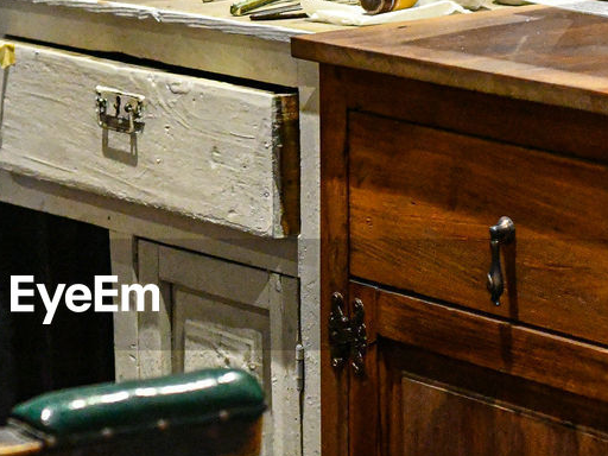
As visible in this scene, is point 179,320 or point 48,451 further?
point 179,320

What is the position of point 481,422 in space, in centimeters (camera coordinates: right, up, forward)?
(19, -20, 215)

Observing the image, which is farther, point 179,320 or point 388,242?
point 179,320

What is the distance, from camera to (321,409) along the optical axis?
2336 millimetres

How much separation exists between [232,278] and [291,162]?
0.21m

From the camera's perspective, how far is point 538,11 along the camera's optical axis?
7.73 ft

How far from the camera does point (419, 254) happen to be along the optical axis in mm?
2165

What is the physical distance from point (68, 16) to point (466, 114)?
28.6 inches

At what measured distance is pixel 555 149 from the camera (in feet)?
6.55

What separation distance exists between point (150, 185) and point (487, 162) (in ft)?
1.93

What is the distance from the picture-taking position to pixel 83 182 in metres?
2.63

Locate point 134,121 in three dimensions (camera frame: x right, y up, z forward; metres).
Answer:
(-0.21, 0.13, 2.52)

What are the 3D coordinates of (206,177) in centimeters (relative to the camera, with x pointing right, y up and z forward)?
(-12, 6, 244)

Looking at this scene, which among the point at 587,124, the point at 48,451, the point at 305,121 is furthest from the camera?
the point at 305,121

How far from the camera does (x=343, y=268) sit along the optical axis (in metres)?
2.27

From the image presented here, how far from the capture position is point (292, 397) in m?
2.43

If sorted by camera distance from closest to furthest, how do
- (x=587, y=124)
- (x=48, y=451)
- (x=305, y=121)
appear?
(x=48, y=451), (x=587, y=124), (x=305, y=121)

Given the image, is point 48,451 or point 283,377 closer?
point 48,451

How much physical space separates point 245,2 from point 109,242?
0.70 meters

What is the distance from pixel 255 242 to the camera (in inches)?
95.5

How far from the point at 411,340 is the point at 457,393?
8 centimetres

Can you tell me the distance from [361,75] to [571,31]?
0.75 ft

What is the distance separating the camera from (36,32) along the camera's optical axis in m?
2.67
